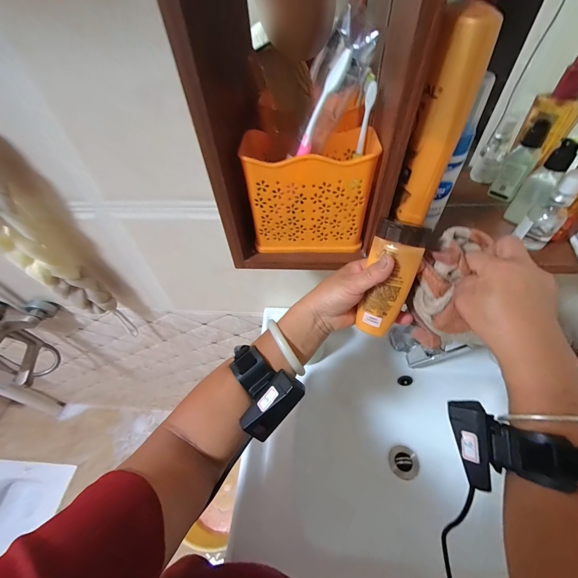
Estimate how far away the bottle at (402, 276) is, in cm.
29.3
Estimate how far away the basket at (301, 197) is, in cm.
32.1
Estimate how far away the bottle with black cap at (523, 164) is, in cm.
35.7
